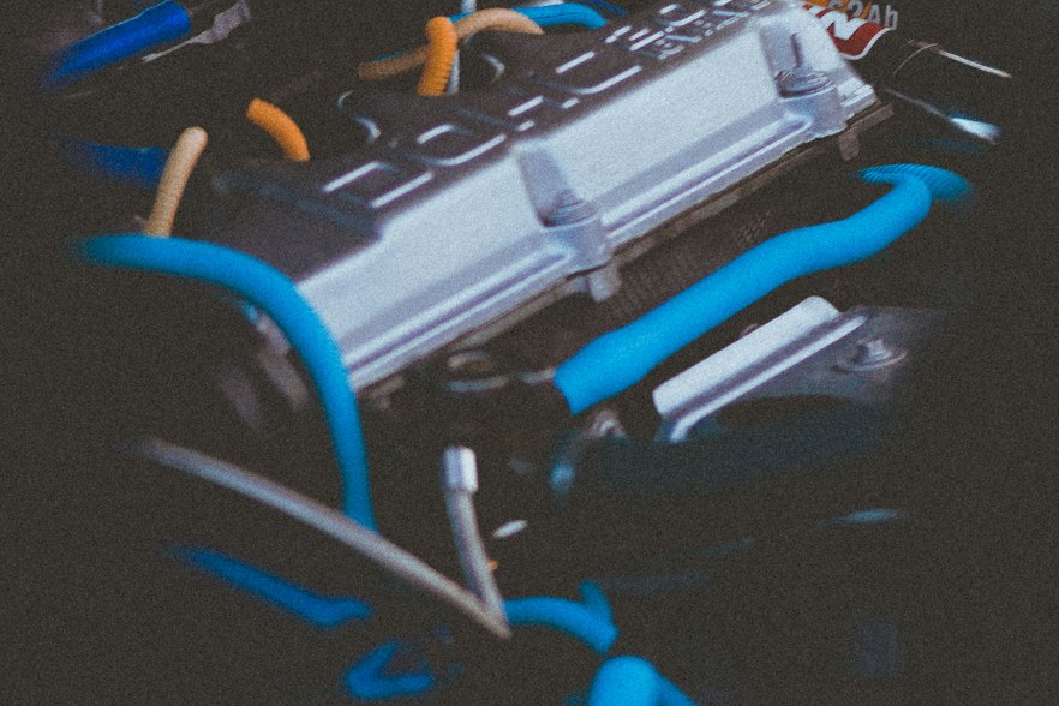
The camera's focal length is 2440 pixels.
Prompt: From the camera, how far is the aluminum valve cover at x=542, y=171?
A. 0.7 metres
B. 3.1 metres
C. 6.4 metres
D. 1.4 metres
Response: D

Prompt: What's the camera depth reading for the point at x=471, y=276?
A. 0.7 metres
B. 0.3 metres
C. 1.4 metres
D. 3.0 metres
Response: C

Prompt: the depth at the beige hose at x=460, y=34?
A. 1.6 metres
B. 2.5 metres
C. 1.0 metres
Response: A

Prompt: Checking: how far is the curved blue hose at x=747, y=286 from my camera right now?
A. 2.9 metres
B. 5.6 metres
C. 1.5 metres
D. 0.7 metres
Response: C

Prompt: is the point at x=669, y=237 further away than 2.2 metres from cam
A. No
B. Yes
Response: A

Prompt: Distance of the point at x=953, y=636 from the lens?
A. 0.7 metres
B. 1.2 metres
C. 2.1 metres
Response: B

Prompt: depth of the point at x=474, y=316
A. 1.4 metres
B. 3.0 metres
C. 1.0 metres
D. 2.1 metres
Response: A

